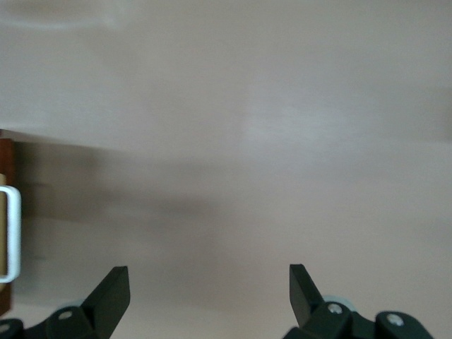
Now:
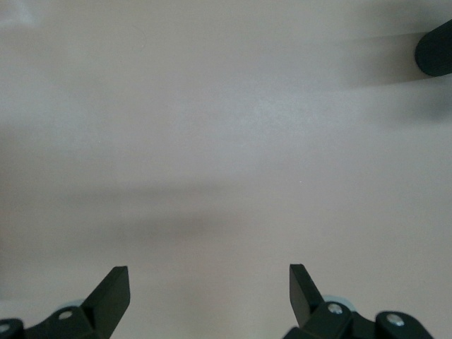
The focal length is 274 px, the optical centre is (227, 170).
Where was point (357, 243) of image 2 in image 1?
[424, 307]
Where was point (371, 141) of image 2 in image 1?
out of view
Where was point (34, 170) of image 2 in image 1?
[91, 178]
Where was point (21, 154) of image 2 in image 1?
[79, 159]
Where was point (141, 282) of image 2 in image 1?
[183, 311]
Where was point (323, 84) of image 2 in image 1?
[415, 132]
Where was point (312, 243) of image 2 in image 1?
[374, 299]
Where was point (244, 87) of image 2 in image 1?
[329, 123]
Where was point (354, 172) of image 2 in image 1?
[433, 232]
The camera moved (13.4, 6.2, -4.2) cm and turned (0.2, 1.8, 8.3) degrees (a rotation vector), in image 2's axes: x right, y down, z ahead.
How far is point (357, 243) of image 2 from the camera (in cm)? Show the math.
Match in image 1: (424, 307)
Lens distortion: small
Without the rotation = (424, 307) rotated by (-0.2, -1.8, -8.3) degrees = (429, 276)
Disparity in x = 429 − 357 = 72 px
Pixels from centre = 429 − 227 = 202 px
Depth = (focal length × move right − pixels from centre × move ahead) ÷ disparity = (274 × 13.4 − 202 × (-4.2)) ÷ 72 = (3671.6 − (-848.4)) ÷ 72 = 4520 ÷ 72 = 62.8 cm
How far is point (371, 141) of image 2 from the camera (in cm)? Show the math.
Match in image 1: out of view, so can't triangulate
Depth ≈ 59.9 cm
